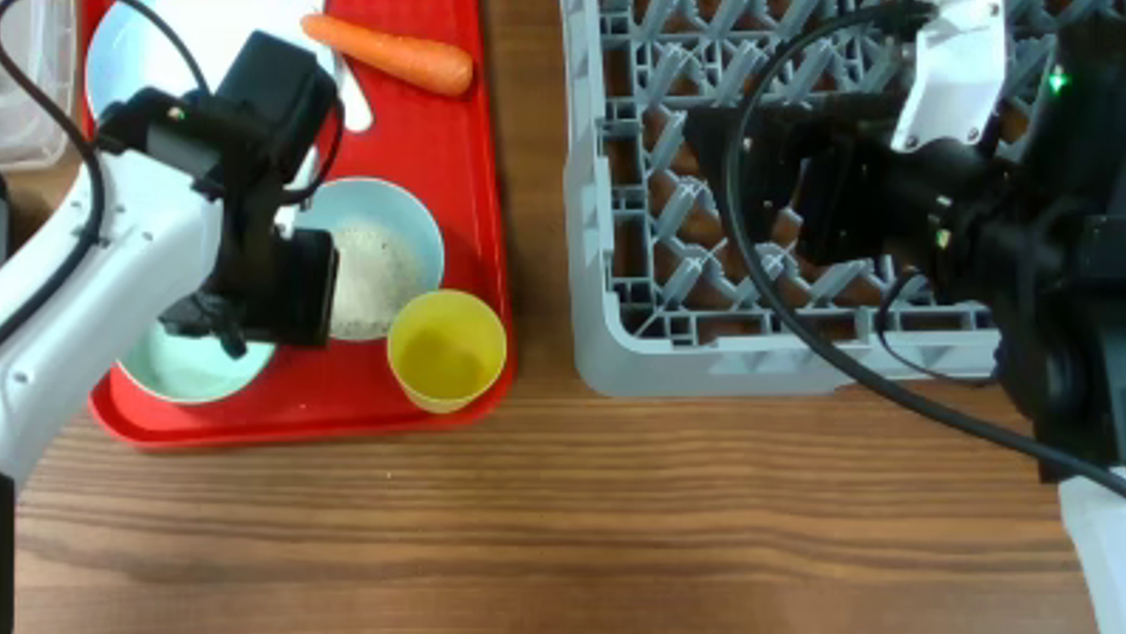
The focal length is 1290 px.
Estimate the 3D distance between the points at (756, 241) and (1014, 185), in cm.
11.0
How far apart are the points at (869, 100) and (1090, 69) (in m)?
0.20
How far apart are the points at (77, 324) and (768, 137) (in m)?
0.31
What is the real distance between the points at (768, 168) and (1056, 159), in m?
0.12
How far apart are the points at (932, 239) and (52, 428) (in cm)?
37.4
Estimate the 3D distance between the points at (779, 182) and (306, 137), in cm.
24.7
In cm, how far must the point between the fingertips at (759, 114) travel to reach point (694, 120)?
5.3
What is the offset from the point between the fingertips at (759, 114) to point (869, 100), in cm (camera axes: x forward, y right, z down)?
-0.2, 5.6, -0.7
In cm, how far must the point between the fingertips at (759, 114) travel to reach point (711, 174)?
6.6
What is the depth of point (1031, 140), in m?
0.50
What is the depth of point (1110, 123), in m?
0.47
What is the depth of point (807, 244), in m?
0.58
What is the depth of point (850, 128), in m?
0.56
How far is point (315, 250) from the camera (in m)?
0.76
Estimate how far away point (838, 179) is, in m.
0.56
